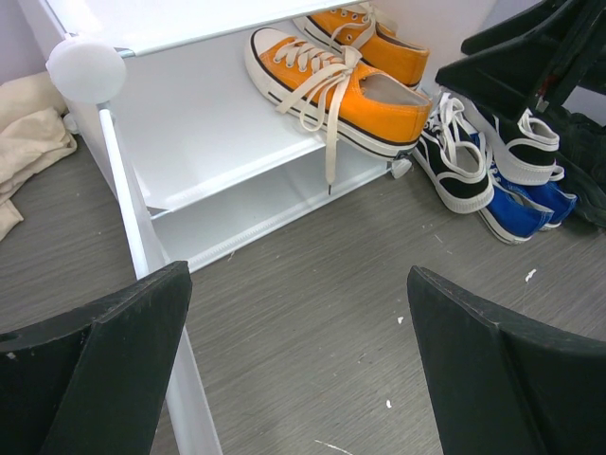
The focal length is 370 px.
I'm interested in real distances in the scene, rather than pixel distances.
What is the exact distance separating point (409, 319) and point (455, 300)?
41.6cm

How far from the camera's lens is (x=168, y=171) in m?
0.363

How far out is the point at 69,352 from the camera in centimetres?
7.1

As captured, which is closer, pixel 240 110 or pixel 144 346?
pixel 144 346

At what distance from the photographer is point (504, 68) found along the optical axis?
11.39 inches

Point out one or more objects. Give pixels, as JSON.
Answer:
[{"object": "long white lace", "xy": [329, 143]}]

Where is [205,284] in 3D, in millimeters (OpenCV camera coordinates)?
(-124, 71, 471)

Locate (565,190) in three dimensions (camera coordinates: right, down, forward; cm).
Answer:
(43.3, -6.5, 60.5)

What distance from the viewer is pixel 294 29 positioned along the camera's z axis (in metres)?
0.496

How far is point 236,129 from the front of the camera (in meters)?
0.407

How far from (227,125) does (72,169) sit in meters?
0.269

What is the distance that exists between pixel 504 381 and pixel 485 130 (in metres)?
0.630

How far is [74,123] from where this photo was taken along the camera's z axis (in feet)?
1.716

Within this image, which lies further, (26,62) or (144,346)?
(26,62)

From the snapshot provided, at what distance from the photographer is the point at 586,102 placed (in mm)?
708

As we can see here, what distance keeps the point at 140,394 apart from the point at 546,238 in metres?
0.676

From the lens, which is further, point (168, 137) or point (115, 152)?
point (168, 137)

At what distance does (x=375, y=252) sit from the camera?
53.8 centimetres
